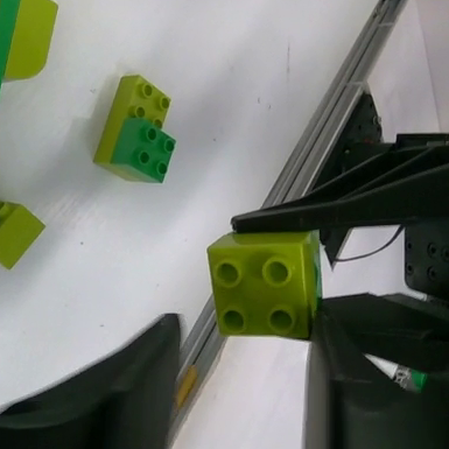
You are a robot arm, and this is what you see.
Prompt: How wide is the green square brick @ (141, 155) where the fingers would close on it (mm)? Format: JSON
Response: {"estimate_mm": 35}

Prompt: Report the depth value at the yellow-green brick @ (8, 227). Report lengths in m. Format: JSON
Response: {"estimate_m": 0.242}

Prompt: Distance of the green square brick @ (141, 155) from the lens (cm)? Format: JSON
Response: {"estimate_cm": 29.1}

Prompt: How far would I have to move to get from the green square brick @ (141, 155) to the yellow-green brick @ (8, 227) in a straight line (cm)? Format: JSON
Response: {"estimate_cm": 9.3}

